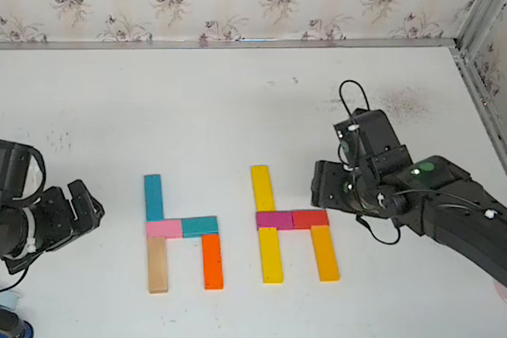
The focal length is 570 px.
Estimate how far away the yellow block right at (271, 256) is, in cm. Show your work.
Edge pixels: (271, 225), (271, 286)
Actual span ≈ 10.0 cm
Span in the image = 286 - 225 = 61 px
Depth = focal length * actual span / span in the image = 570 * 10.0 / 61 = 93.4 cm
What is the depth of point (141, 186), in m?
1.01
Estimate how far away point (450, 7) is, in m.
1.22
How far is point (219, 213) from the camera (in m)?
0.97
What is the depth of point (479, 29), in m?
1.22
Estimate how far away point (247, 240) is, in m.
0.94
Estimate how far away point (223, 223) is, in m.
0.96
